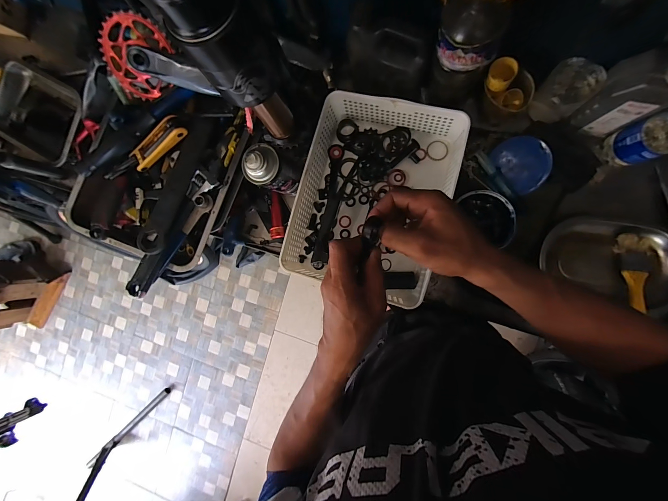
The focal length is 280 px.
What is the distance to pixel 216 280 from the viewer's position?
62.98 inches

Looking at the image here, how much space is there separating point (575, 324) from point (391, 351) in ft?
0.738

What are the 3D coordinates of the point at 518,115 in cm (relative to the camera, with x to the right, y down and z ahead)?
(34.7, -25.5, 53.2)

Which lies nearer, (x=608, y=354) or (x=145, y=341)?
(x=608, y=354)

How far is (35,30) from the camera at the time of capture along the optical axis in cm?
74.6

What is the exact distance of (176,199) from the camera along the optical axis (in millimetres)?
519

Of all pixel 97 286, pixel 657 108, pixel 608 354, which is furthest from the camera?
pixel 97 286

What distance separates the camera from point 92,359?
1.726 metres

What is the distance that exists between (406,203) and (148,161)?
514mm

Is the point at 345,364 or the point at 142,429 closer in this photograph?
the point at 345,364

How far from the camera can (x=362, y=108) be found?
520mm

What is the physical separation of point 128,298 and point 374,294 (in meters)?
1.984

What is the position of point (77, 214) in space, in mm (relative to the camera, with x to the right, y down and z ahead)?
(-526, -74, 578)

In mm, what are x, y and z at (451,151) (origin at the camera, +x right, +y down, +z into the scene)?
(217, -184, 523)

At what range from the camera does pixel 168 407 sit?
1.622 metres

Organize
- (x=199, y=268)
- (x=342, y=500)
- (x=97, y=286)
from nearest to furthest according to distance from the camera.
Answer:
(x=342, y=500)
(x=199, y=268)
(x=97, y=286)

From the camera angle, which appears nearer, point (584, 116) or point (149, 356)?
point (584, 116)

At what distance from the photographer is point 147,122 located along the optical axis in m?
0.516

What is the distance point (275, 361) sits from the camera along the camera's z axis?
61.85 inches

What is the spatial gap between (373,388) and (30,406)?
1632mm

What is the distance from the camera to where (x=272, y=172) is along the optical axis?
1.465 feet

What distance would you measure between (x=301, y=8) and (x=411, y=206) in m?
0.396

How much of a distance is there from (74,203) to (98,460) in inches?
69.95
